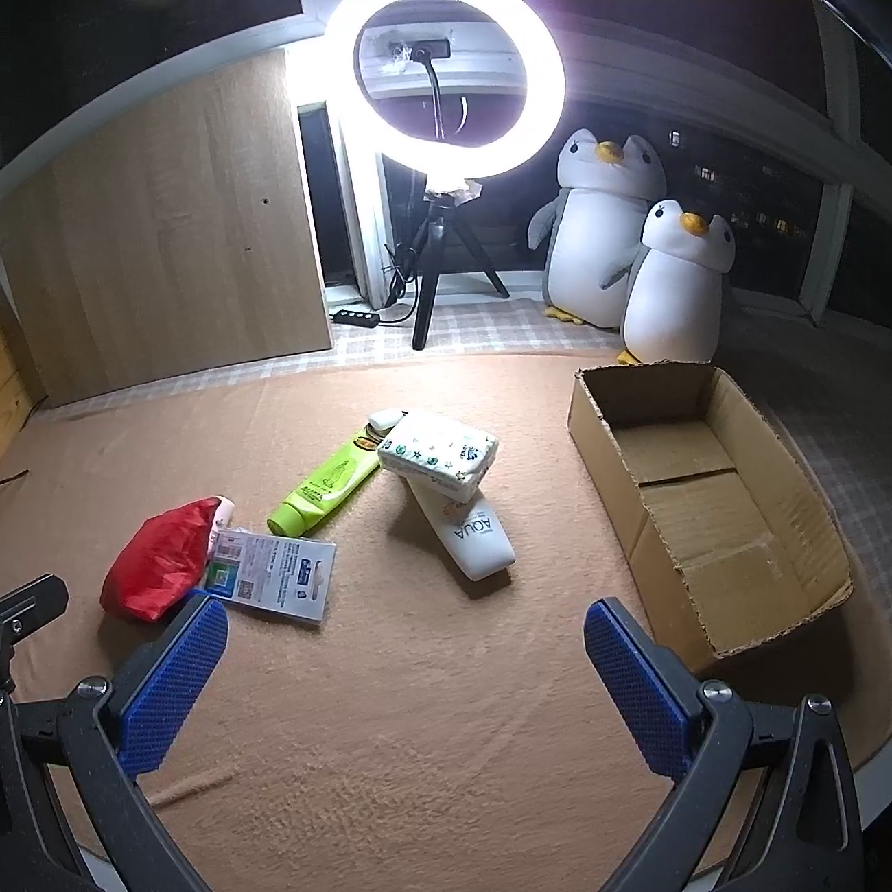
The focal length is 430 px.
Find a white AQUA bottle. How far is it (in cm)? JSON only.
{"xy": [475, 539], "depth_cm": 28.2}
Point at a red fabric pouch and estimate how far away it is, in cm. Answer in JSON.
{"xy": [162, 560], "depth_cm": 25.7}
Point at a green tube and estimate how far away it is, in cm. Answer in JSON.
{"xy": [331, 484], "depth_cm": 34.7}
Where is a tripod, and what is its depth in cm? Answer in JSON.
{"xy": [444, 227], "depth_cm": 44.2}
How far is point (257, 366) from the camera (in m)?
0.521
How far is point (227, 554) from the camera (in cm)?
30.8
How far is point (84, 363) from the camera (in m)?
0.520
